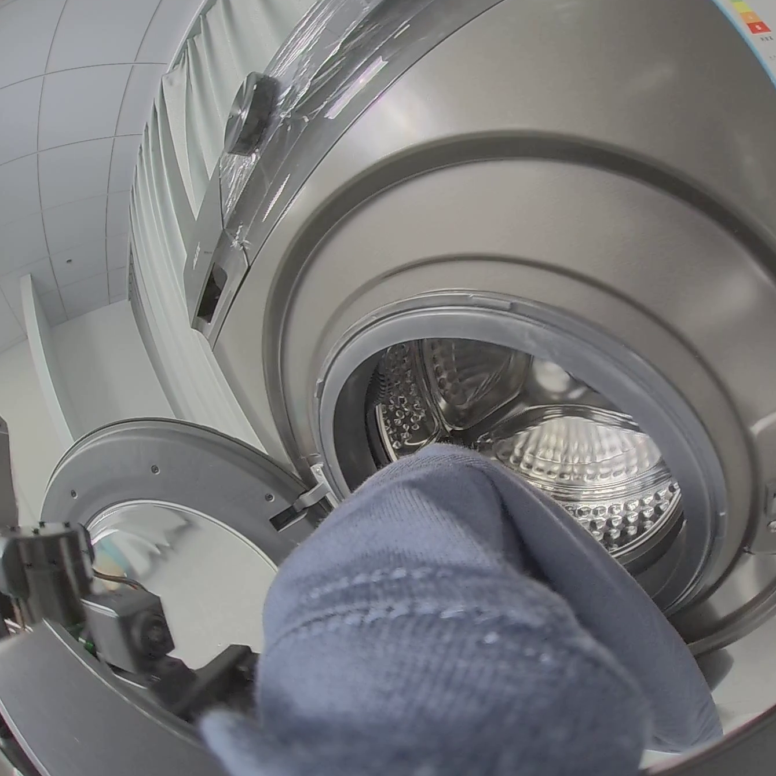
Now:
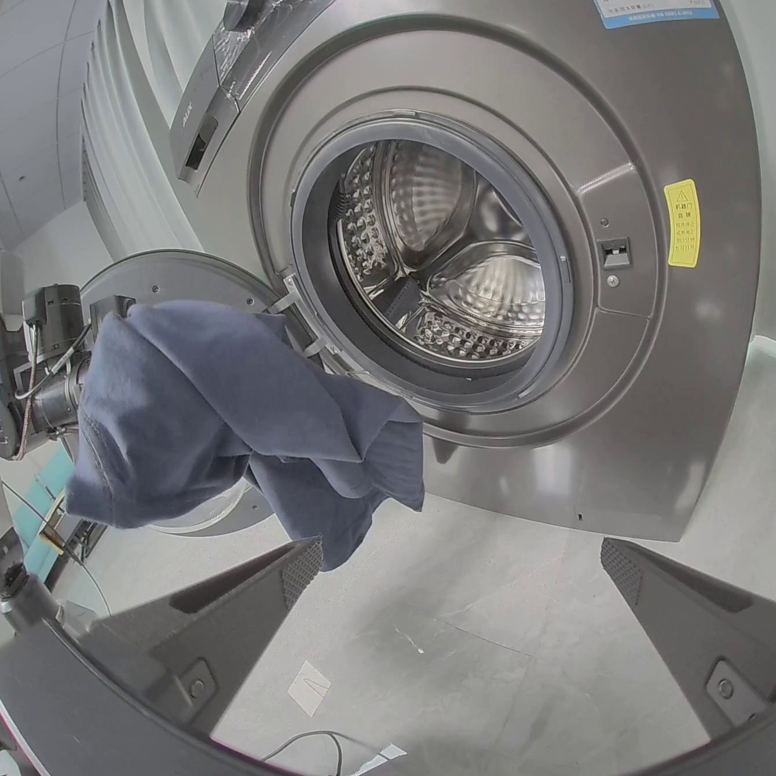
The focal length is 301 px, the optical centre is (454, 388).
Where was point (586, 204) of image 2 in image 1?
[762, 441]
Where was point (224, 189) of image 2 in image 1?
[240, 355]
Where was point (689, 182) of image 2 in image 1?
out of view
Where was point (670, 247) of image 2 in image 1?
out of view
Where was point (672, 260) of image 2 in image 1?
out of view
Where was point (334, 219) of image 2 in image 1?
[373, 403]
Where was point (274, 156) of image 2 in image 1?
[295, 329]
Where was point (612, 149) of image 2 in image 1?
out of view
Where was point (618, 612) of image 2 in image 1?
out of view
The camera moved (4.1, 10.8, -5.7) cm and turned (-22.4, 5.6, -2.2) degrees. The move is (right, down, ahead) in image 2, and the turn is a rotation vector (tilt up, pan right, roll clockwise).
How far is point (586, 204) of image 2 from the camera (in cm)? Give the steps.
Same point in image 1: (762, 441)
Lens distortion: too large to triangulate
Depth ≈ 16.9 cm
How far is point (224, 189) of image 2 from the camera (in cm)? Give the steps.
Same point in image 1: (240, 355)
Lens distortion: too large to triangulate
Depth ≈ 27.9 cm
